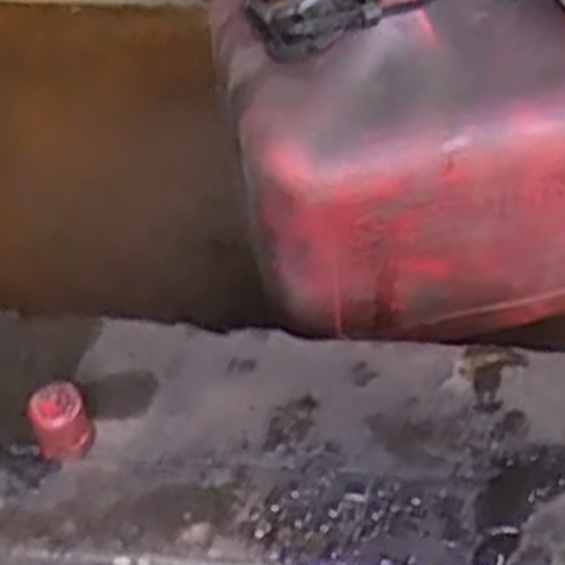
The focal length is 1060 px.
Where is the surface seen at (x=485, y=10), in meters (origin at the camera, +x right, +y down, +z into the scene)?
(0.117, -0.156, 0.598)

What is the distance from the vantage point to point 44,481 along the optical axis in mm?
506

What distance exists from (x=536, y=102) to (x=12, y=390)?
0.311 m

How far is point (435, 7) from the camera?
23.29 inches

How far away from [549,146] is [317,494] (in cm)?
22.3

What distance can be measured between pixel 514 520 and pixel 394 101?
23.0cm

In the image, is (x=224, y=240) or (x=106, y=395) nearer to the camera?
(x=106, y=395)

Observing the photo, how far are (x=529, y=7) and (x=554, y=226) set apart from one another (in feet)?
0.416

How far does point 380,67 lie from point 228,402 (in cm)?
19.6

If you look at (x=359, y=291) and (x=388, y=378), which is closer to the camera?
(x=388, y=378)

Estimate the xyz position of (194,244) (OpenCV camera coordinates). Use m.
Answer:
(-0.064, -0.028, 0.784)

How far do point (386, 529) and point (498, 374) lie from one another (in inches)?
3.98

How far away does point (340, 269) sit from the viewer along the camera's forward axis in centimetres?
59.6

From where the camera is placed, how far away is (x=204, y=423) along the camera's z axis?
52.1 centimetres

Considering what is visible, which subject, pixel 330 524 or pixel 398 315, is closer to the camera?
pixel 330 524

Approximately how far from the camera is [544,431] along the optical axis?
0.504 m

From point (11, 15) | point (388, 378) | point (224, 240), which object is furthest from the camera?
point (11, 15)

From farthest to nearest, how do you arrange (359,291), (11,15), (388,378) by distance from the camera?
(11,15)
(359,291)
(388,378)

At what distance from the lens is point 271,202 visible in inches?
22.39

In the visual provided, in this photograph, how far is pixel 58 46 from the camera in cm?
98.8

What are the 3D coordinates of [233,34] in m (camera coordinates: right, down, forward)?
(-0.028, -0.146, 0.620)

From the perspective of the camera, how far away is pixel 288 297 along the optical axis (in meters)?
0.629

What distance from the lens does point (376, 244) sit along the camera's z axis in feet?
1.917
